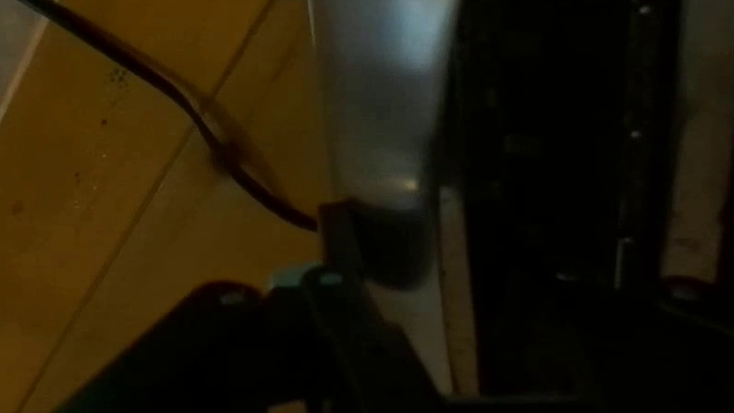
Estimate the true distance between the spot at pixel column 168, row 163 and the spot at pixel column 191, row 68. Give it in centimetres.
About 5.0 centimetres, straight-line.

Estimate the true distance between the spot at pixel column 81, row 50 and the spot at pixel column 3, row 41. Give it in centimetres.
About 94.2 centimetres, straight-line.

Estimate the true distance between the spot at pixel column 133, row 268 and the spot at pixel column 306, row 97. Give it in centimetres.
About 13.1 centimetres, straight-line.

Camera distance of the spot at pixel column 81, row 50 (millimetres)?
Close to 281 millimetres.

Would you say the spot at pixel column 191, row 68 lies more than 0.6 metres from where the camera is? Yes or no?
no

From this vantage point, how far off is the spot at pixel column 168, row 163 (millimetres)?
Close to 313 millimetres.

